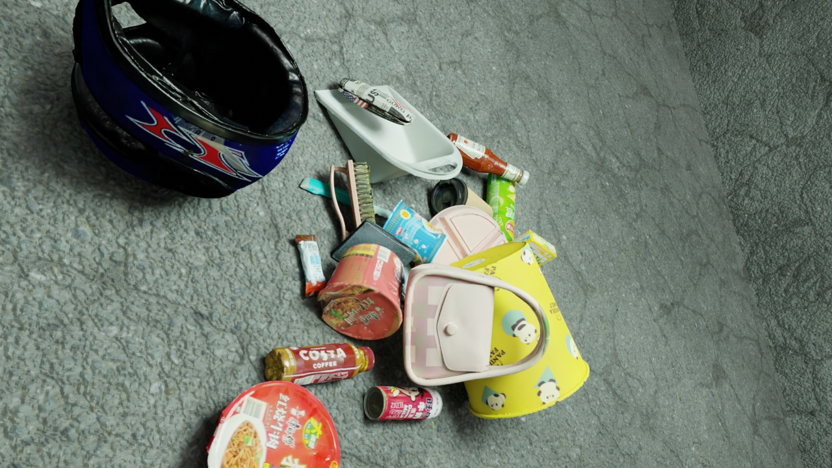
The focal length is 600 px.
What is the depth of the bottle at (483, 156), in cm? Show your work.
Opposite edges: (448, 137), (529, 174)
Actual span ~ 20.1 cm
Span in pixels = sqrt((529 - 448)**2 + (174 - 137)**2) = 89 px
Depth = focal length * actual span / span in pixels = 600 * 20.1 / 89 = 135.5 cm
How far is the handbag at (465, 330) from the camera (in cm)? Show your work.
Opposite edges: (403, 324), (548, 324)
Actual span ~ 23.3 cm
Span in pixels = 548 - 403 = 145 px
Depth = focal length * actual span / span in pixels = 600 * 23.3 / 145 = 96.4 cm
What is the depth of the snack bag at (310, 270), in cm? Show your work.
Opposite edges: (303, 234), (314, 295)
Actual span ~ 10.2 cm
Span in pixels = sqrt((314 - 303)**2 + (295 - 234)**2) = 62 px
Depth = focal length * actual span / span in pixels = 600 * 10.2 / 62 = 98.7 cm
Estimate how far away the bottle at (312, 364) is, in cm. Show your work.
Opposite edges: (265, 368), (374, 359)
Actual span ~ 16.7 cm
Span in pixels = sqrt((374 - 265)**2 + (368 - 359)**2) = 109 px
Depth = focal length * actual span / span in pixels = 600 * 16.7 / 109 = 91.9 cm
